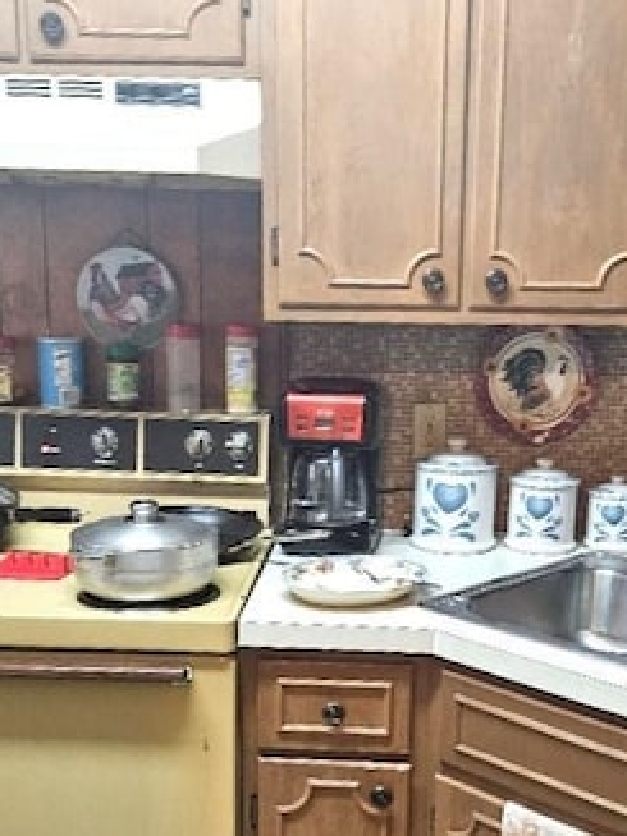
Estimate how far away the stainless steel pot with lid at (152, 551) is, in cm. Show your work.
Edge pixels: (68, 549), (219, 549)
Real size: about 23.7 cm
Size in the image = 219 - 68 = 151 px
Focal length: about 1110 px
Depth = focal length * real size / size in the image = 1110 * 23.7 / 151 = 174.2 cm
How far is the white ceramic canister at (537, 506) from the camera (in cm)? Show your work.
Edge pixels: (544, 458), (544, 555)
Real size: about 18.7 cm
Size in the image = 555 - 458 = 97 px
Depth = focal length * real size / size in the image = 1110 * 18.7 / 97 = 214.0 cm
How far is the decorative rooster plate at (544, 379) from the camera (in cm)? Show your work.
Edge pixels: (476, 386), (597, 386)
Real size: about 24.3 cm
Size in the image = 597 - 476 = 121 px
Depth = focal length * real size / size in the image = 1110 * 24.3 / 121 = 222.9 cm
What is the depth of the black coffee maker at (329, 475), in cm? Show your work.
Edge pixels: (329, 377), (329, 553)
Real size: about 34.2 cm
Size in the image = 553 - 377 = 176 px
Depth = focal length * real size / size in the image = 1110 * 34.2 / 176 = 215.7 cm
